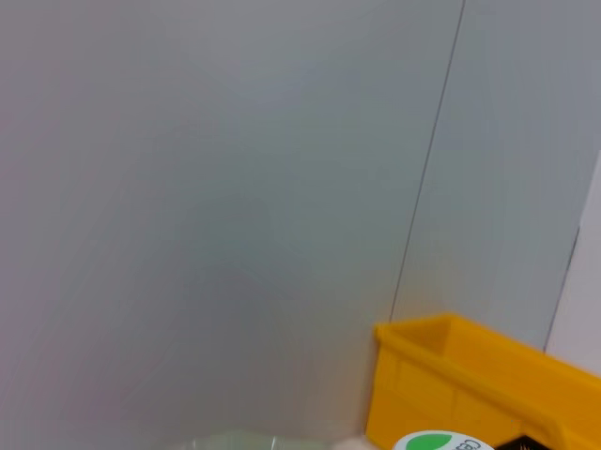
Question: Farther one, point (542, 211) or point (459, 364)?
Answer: point (542, 211)

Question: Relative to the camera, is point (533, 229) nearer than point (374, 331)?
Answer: No

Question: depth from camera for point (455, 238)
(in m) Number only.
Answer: 0.617

